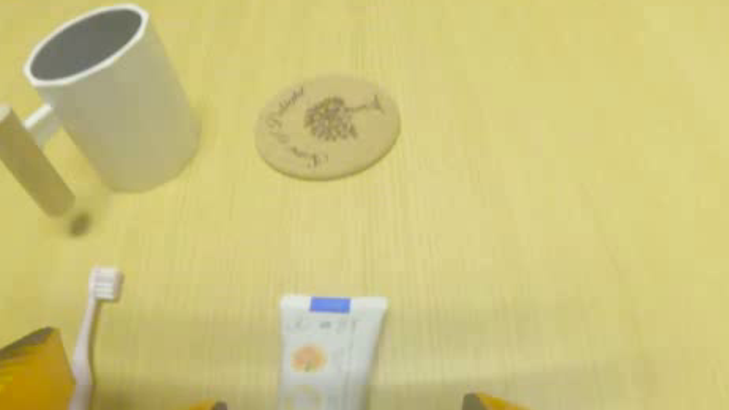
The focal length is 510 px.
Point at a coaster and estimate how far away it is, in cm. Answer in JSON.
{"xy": [330, 117], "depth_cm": 32.3}
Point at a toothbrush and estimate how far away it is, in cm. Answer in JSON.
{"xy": [106, 283], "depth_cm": 26.3}
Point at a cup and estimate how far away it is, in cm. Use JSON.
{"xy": [98, 70], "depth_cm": 23.2}
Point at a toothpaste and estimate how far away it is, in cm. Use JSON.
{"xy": [330, 325], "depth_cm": 23.6}
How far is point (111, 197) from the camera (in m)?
0.308
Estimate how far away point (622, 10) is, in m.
0.384
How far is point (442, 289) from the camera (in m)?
0.247
